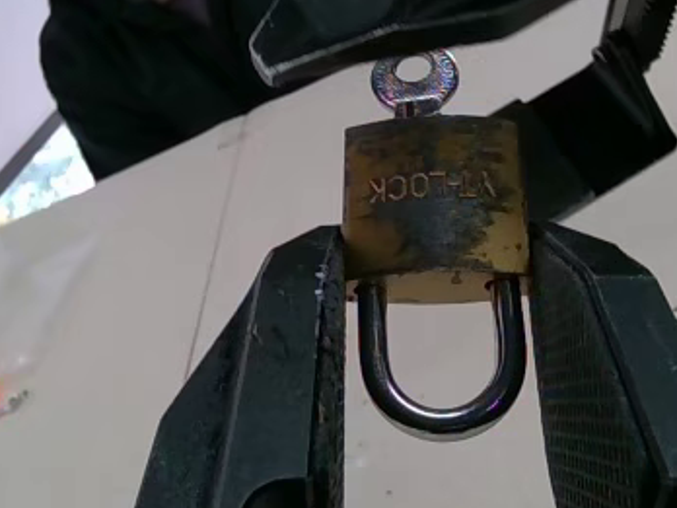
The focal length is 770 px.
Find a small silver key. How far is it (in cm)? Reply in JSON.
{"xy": [421, 88], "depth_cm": 10.7}
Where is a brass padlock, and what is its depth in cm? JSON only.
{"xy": [432, 217], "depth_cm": 9.7}
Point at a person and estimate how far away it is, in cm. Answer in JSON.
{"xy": [160, 10], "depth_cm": 84.2}
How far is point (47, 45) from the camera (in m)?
0.870
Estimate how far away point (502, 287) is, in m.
0.099
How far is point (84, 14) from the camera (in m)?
0.853
